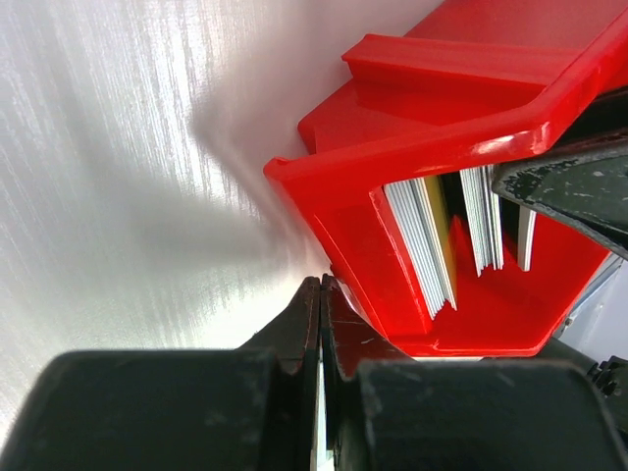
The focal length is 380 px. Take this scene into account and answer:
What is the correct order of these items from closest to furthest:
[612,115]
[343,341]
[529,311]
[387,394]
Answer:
1. [387,394]
2. [343,341]
3. [612,115]
4. [529,311]

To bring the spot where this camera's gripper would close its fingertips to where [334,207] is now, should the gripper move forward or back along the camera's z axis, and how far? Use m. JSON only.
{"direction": "back", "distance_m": 0.042}

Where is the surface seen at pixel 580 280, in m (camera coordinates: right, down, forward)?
(0.111, 0.019, 0.162)

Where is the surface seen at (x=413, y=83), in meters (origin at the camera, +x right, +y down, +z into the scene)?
(0.028, -0.045, 0.112)

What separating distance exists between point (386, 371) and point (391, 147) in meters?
0.07

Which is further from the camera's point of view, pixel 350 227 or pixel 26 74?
pixel 350 227

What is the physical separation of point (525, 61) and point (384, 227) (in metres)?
0.05

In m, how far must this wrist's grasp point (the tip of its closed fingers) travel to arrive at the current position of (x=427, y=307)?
0.04

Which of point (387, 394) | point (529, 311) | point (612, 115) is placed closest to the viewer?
point (387, 394)

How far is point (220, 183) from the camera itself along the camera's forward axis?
12.4 centimetres

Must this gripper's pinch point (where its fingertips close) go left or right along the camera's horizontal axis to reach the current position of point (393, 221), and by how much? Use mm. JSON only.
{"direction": "right", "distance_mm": 22}

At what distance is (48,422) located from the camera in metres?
0.03

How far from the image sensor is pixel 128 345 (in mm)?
128

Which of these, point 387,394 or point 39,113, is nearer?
point 387,394

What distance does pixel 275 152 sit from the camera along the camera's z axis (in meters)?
0.13

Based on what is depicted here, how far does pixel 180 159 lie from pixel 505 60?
9.1 cm

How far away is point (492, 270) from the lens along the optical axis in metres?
0.17

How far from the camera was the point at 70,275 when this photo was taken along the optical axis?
10.7 cm

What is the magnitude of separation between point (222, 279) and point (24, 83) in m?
0.08

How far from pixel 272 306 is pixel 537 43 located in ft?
0.42

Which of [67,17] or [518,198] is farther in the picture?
[518,198]

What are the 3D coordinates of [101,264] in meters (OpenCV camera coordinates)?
(-0.064, 0.008, 0.111)

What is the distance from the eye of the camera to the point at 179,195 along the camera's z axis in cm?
11.7

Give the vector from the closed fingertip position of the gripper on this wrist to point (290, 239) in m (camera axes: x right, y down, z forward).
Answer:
(-0.012, -0.018, 0.004)

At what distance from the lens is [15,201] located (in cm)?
9.2

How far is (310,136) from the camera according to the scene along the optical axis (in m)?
0.13

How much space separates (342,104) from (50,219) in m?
0.09
